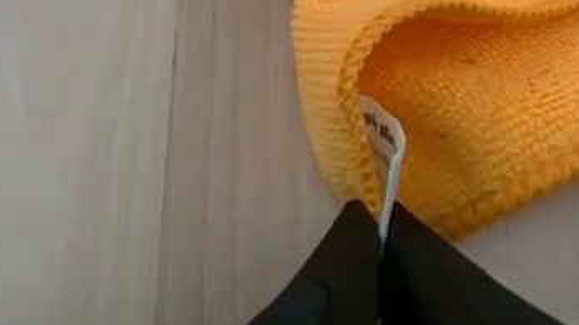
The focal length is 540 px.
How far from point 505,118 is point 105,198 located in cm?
8.6

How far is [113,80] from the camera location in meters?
0.128

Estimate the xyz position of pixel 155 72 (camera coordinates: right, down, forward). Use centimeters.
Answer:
(-3.1, -2.1, 12.7)

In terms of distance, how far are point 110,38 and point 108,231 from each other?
46 millimetres

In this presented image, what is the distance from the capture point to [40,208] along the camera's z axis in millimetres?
122

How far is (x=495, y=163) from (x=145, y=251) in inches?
2.92

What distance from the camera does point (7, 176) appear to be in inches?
4.93

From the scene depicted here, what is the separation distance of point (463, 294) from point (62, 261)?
86 mm

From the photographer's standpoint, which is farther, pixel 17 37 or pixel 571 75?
pixel 17 37

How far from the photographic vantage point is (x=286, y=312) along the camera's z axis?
0.063 meters

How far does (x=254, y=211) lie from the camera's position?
0.377ft

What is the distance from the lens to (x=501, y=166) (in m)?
0.103

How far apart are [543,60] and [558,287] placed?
0.047m

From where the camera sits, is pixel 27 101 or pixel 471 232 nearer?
pixel 471 232

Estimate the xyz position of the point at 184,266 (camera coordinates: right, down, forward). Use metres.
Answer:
(-0.021, 0.021, 0.114)

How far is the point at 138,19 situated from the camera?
13.2cm

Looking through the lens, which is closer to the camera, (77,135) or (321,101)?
(321,101)

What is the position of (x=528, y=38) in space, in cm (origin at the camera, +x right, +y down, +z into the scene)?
(5.2, -2.7, 11.1)

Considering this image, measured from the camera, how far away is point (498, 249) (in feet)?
0.346

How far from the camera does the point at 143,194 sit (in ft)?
0.392

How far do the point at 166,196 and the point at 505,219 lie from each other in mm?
71
